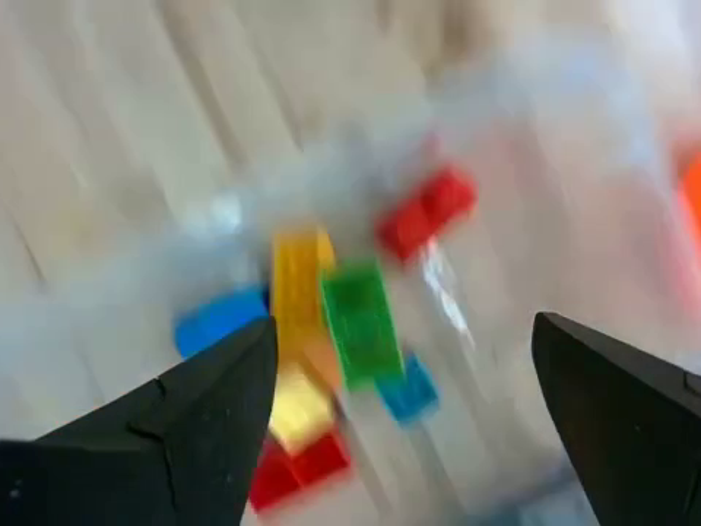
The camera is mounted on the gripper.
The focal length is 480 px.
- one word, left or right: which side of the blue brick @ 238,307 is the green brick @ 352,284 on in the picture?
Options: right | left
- right
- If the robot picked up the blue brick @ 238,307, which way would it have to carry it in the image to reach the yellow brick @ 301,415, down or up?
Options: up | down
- down
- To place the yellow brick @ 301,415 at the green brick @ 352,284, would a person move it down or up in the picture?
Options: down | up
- up
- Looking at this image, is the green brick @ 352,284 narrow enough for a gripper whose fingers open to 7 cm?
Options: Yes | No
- Yes
